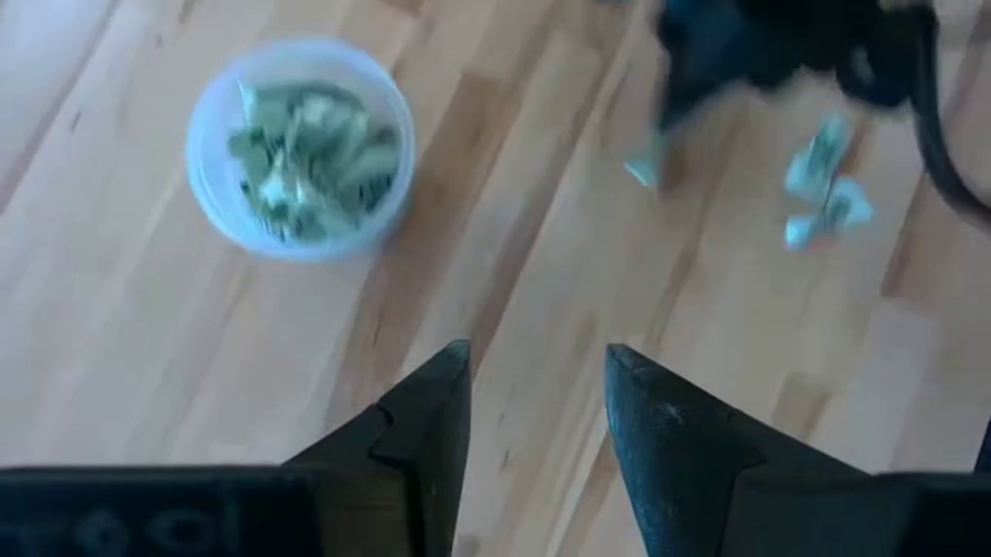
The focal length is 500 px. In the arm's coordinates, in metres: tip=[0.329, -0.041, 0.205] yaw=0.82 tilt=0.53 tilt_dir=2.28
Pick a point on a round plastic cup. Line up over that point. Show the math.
Round plastic cup: at (307, 61)
Going straight down, the gripper lands at: (495, 371)
Error right in the picture ~ -0.095 m
Error up in the picture ~ 0.148 m
Picture right, in the arm's axes = (cos(yaw), sin(yaw)) = (cos(0.82), sin(0.82)) = (0.682, 0.731)
Picture up, in the arm's axes = (-sin(yaw), cos(yaw)) = (-0.731, 0.682)
Move = error right * picture right + error up * picture up = -0.095 * (0.682, 0.731) + 0.148 * (-0.731, 0.682) = (-0.173, 0.031) m
Goal = tip + move = (0.329, -0.041) + (-0.173, 0.031) = (0.156, -0.010) m
Distance to move = sqrt((-0.173)**2 + 0.031**2) = 0.176 m
Lined up to begin with (within 0.02 m)? 0.176 >= 0.02, so no
